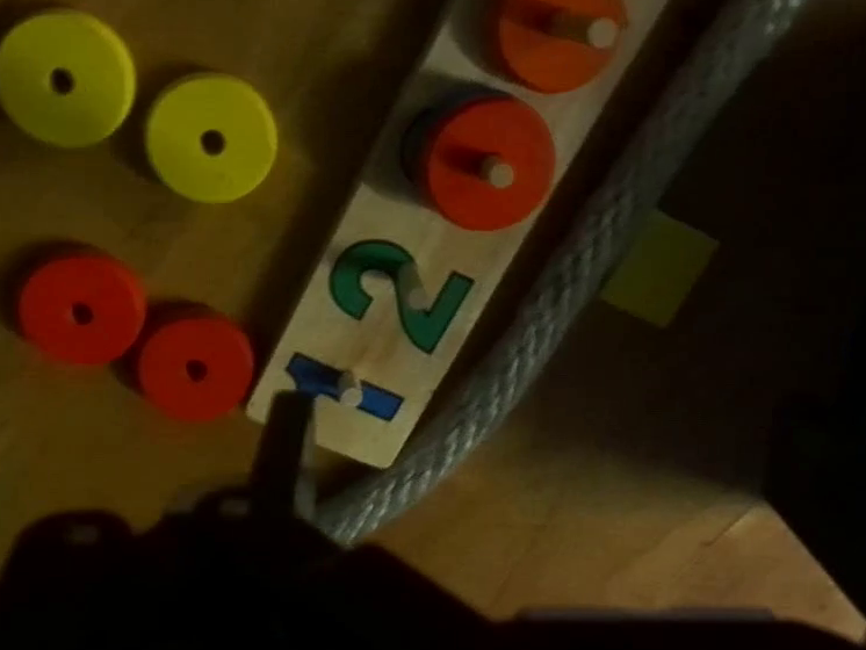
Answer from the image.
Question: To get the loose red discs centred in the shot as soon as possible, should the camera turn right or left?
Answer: left

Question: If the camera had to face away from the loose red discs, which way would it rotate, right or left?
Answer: right

